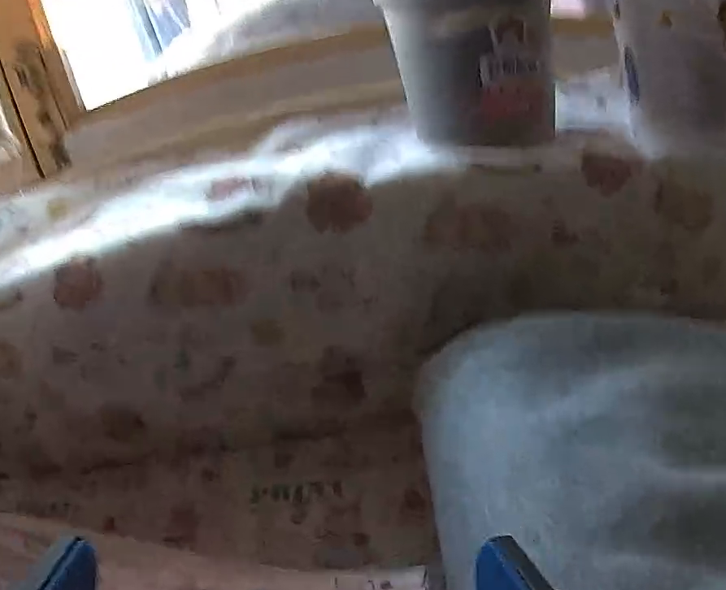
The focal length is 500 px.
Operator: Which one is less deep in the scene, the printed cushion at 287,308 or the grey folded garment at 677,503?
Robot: grey folded garment
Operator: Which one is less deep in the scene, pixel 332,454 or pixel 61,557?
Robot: pixel 61,557
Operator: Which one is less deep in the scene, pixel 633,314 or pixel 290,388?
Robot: pixel 633,314
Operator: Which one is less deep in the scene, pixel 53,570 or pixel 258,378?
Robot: pixel 53,570
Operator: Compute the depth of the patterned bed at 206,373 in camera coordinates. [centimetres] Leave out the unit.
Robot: 25.5
